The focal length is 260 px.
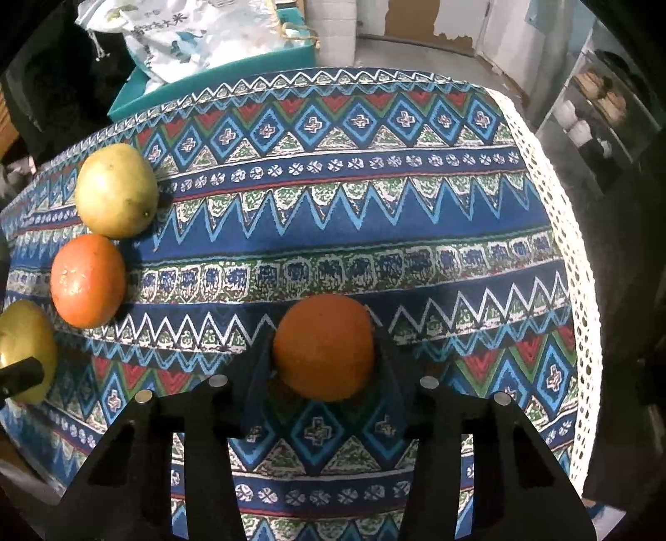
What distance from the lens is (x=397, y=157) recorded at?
0.165m

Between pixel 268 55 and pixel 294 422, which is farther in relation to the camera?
pixel 268 55

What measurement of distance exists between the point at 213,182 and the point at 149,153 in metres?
0.088

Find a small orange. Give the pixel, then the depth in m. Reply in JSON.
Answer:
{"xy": [325, 348], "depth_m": 0.092}

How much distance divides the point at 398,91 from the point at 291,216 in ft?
0.468

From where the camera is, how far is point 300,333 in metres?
0.097

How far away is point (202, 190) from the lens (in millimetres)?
170

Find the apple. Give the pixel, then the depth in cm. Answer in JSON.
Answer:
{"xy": [117, 189], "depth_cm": 11.9}

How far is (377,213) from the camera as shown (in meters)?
0.155

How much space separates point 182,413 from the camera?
0.063m

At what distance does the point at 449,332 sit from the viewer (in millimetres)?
124

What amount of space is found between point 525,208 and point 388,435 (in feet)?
0.554

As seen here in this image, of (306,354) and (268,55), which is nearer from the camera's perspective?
(306,354)

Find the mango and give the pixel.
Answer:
(27,350)

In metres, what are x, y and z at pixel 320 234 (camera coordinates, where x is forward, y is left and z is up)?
(0.154, 0.001, 0.021)

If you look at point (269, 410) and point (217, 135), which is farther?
point (217, 135)

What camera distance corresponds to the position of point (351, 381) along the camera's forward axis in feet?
0.301

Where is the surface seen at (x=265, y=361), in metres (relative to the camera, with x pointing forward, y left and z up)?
(0.095, 0.022, -0.036)

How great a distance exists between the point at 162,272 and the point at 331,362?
13.3cm

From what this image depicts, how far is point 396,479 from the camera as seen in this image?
0.321ft

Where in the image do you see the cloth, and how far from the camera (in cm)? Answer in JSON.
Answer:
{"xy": [375, 208], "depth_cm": 15.6}
